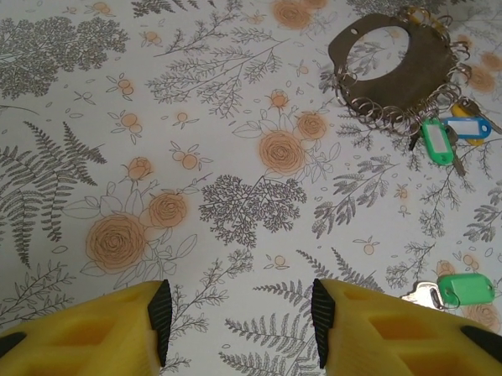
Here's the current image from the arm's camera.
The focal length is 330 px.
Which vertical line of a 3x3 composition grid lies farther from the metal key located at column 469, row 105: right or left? Left.
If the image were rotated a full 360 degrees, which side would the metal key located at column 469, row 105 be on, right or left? Right.
